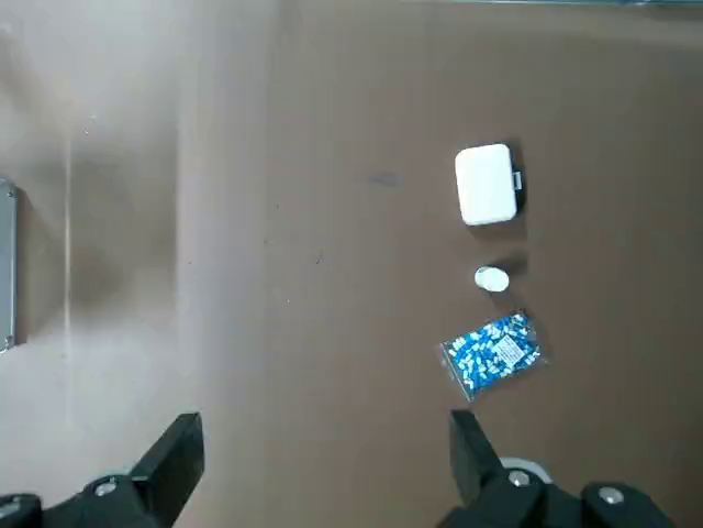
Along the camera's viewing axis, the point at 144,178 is 0.62 m out.
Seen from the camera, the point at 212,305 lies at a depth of 0.63 m.
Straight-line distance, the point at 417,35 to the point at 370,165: 0.20 m.
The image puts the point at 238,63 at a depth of 0.61 m.
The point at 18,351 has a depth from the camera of 0.64 m.
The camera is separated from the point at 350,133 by 0.62 m.
